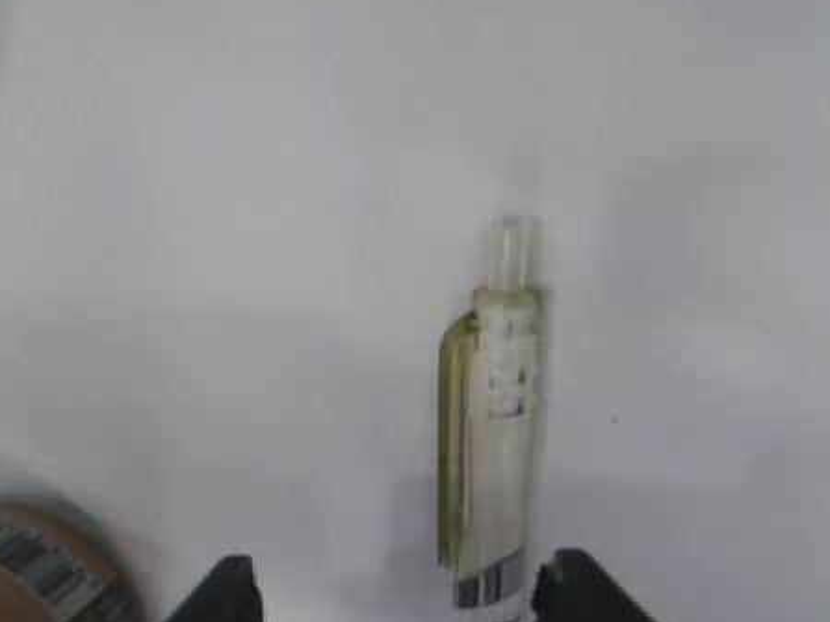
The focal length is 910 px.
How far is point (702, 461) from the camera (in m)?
0.145
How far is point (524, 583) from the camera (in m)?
0.155
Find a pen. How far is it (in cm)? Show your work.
Location: (491, 517)
Edges: (437, 538), (526, 545)
Apparent span = sqrt((526 - 437)^2 + (545 - 538)^2) = 89 px
True span: about 1.5 cm
Distance from the camera = focal length * true span / apparent span = 910 * 1.5 / 89 = 15.3 cm
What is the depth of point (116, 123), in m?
0.153
